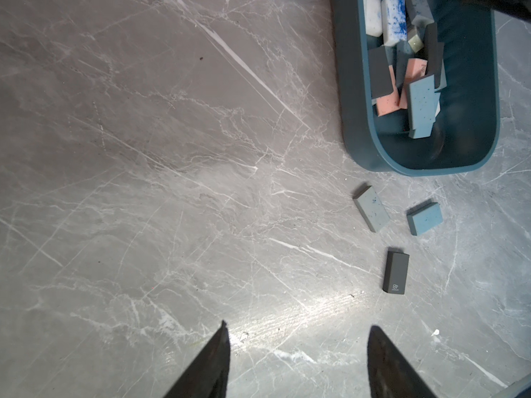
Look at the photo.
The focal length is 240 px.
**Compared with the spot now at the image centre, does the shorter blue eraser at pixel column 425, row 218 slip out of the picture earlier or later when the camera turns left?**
earlier

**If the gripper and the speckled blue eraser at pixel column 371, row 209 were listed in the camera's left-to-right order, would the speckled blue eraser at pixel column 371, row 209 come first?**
no

